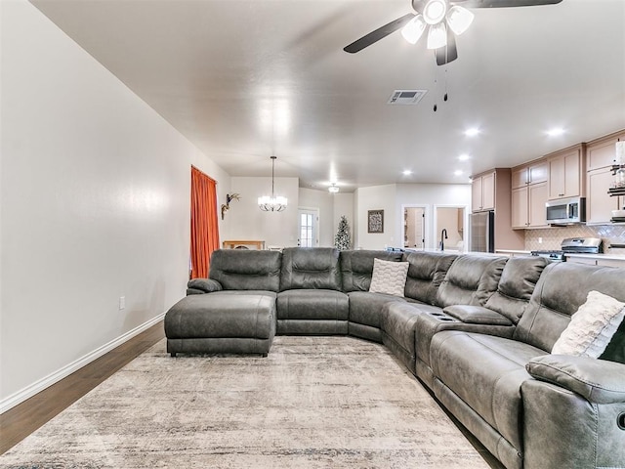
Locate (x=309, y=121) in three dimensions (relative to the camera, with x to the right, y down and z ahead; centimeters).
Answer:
(-5, -152, 446)

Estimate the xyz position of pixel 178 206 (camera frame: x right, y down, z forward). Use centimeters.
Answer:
(-206, -43, 506)

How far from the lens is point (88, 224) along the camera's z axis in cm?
292

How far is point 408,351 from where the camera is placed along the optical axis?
2.73m

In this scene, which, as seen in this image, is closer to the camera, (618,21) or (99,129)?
(618,21)

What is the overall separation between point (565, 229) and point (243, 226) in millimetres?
6962

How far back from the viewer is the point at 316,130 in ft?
15.9

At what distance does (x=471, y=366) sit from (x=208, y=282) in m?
2.89

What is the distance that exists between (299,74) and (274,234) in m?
5.76

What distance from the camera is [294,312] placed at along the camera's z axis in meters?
3.75

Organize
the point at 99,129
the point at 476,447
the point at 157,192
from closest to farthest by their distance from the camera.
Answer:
1. the point at 476,447
2. the point at 99,129
3. the point at 157,192

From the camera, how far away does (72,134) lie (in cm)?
271

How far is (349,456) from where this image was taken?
5.52 ft

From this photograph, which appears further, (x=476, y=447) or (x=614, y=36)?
(x=614, y=36)

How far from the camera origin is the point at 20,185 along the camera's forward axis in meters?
2.22

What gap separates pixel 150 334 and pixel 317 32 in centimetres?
351

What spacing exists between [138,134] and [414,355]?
3.71 meters

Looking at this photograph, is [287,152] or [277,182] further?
[277,182]

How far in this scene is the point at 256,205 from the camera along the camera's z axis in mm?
8648

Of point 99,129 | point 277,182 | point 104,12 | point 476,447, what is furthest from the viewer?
point 277,182

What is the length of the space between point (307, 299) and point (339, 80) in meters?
2.35

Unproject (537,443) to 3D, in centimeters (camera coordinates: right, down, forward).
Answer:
(91, 84, 133)

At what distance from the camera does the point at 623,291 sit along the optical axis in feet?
5.57
